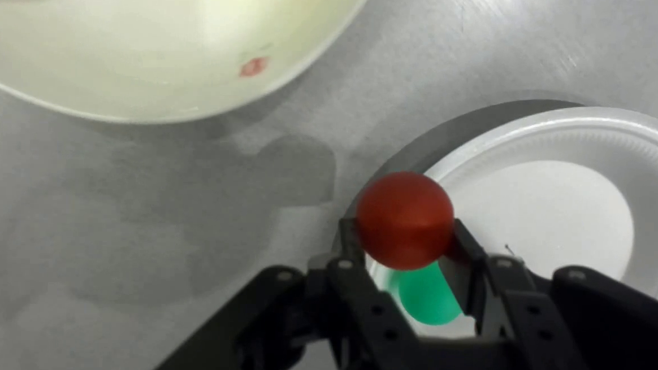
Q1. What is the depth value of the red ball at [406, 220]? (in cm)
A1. It's roughly 14.9 cm from the lens.

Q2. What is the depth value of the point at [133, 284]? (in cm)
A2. It's roughly 25.5 cm from the lens.

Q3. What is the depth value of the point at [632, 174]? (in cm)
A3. It's roughly 24.7 cm from the lens.

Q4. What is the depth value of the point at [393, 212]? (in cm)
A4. It's roughly 15.1 cm from the lens.

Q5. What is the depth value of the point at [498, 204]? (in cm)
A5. It's roughly 25.4 cm from the lens.

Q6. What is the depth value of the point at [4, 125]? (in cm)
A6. It's roughly 20.9 cm from the lens.

